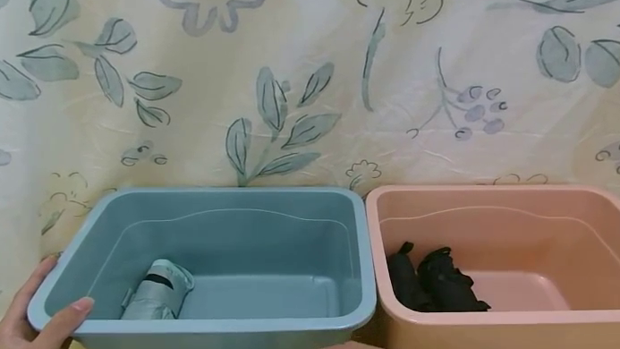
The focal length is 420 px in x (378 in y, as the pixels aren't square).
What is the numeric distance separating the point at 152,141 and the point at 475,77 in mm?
387

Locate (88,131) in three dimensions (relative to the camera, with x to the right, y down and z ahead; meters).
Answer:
(-0.258, -0.054, 0.515)

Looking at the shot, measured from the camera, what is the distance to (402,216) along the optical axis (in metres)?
0.569

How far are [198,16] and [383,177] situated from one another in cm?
30.3

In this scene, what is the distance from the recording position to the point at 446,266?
22.16 inches

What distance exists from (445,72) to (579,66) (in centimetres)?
14.4

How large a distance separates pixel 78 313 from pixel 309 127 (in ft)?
1.016

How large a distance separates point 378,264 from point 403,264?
154mm

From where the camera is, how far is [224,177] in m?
0.549

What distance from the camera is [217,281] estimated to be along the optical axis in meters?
0.614

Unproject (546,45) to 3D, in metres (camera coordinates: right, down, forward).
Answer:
(0.252, -0.151, 0.452)

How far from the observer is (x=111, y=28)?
17.82 inches

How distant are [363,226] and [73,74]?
364 mm

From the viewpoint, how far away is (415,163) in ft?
1.814

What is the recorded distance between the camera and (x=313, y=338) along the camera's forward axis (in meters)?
0.450

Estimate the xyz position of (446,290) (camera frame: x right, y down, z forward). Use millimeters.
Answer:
(183, 171, 537)

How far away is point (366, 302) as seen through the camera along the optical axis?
1.268 ft

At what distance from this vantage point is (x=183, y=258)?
2.010ft
